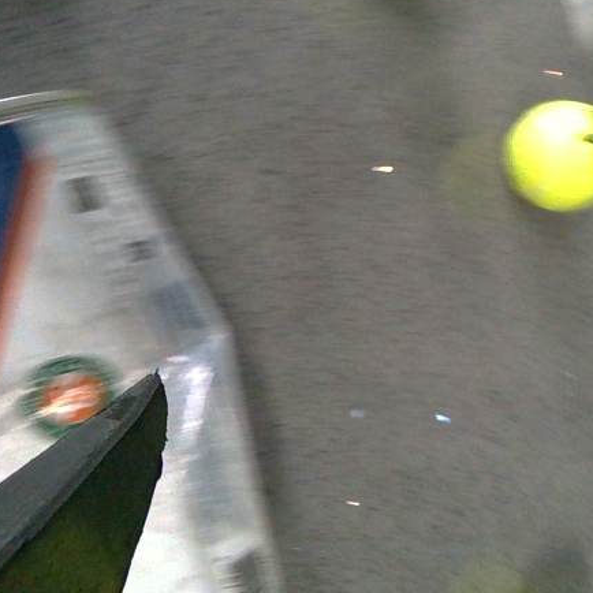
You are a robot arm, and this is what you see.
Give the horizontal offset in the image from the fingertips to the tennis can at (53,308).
left: 11.9 centimeters
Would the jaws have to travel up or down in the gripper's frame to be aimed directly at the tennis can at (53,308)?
down
